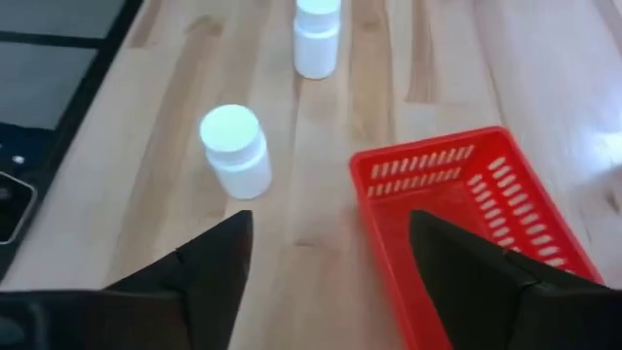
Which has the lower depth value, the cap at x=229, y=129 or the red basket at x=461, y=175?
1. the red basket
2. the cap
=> 2
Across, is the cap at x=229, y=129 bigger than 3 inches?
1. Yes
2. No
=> 2
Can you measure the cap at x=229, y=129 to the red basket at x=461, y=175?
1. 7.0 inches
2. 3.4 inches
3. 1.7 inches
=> 1
